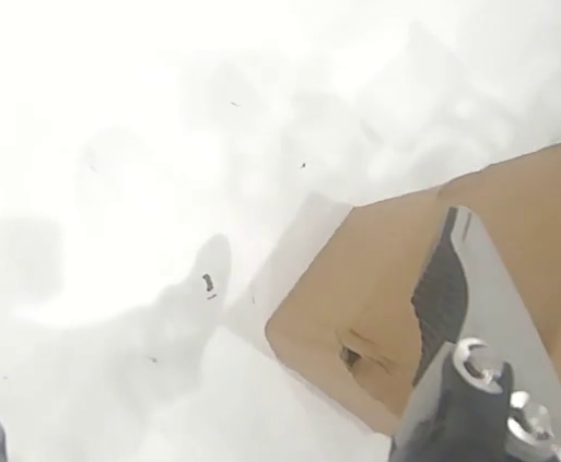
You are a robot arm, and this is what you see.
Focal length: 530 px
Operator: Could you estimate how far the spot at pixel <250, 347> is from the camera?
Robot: 25.7 cm.
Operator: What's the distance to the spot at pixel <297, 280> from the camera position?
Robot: 26.8 cm.
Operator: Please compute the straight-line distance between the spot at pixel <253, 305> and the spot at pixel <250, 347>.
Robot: 2.0 cm.
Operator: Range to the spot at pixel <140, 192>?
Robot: 24.4 cm.
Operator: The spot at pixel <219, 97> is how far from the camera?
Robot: 26.0 cm.
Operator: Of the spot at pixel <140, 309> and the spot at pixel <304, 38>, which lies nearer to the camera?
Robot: The spot at pixel <140, 309>.
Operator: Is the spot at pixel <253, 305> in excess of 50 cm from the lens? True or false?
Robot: False.
